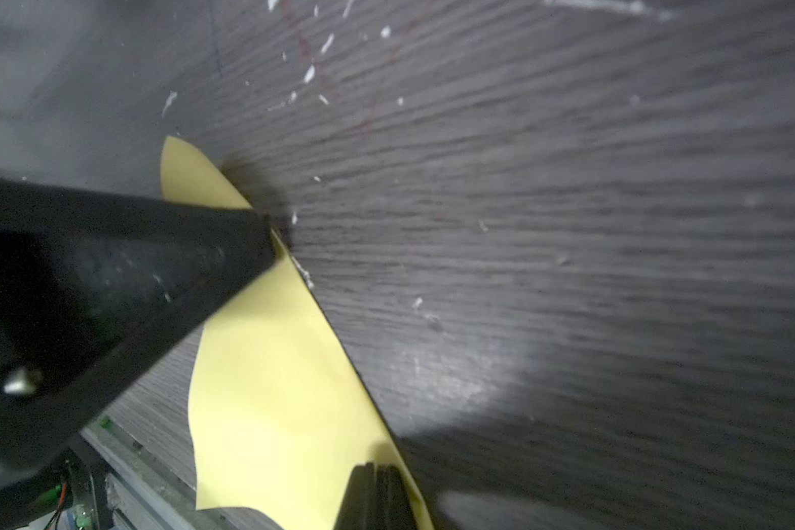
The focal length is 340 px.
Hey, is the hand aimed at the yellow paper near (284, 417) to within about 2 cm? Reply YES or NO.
NO
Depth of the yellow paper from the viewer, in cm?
11.8
